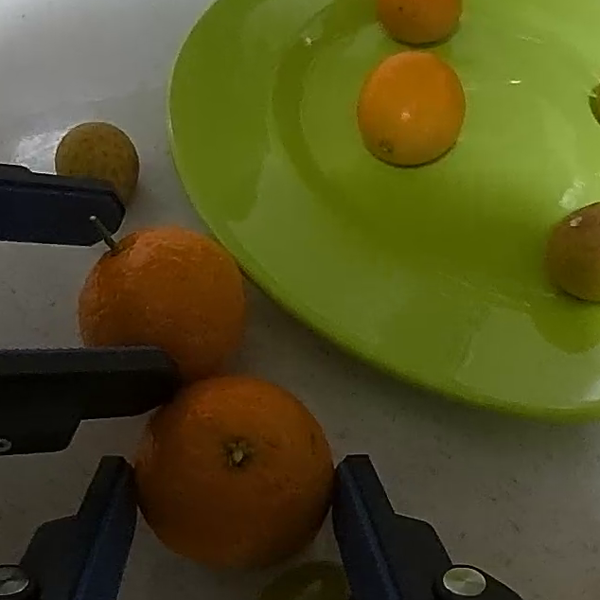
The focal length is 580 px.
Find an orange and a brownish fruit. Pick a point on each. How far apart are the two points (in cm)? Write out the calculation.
Orange: at (233, 463), depth ≈ 10.5 cm
Brownish fruit: at (595, 249), depth ≈ 13.0 cm
Offset across the image ≈ 10.4 cm
Depth offset = 13.0 - 10.5 = 2.5 cm
Straight-line distance = √(offset across the image² + depth offset²) = √(10.4² + 2.5²) = 10.7 cm
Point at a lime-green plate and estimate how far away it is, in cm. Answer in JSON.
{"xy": [416, 271], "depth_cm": 15.0}
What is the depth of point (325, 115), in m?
0.18
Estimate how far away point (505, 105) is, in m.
0.19
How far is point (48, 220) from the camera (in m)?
0.13
